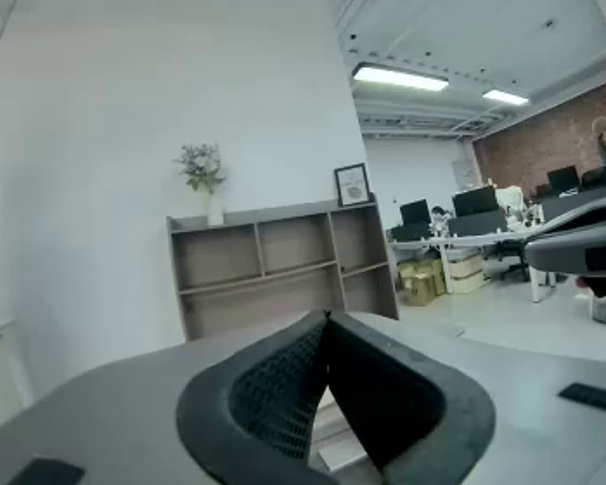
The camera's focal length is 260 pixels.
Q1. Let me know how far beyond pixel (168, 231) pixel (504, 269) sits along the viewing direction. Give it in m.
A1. 2.68

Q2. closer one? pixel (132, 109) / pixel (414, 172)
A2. pixel (132, 109)

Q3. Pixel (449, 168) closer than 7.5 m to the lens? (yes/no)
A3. yes

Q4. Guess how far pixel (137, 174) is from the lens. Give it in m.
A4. 0.99

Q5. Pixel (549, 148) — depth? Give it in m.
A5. 3.86

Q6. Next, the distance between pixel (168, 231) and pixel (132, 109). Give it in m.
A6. 0.62

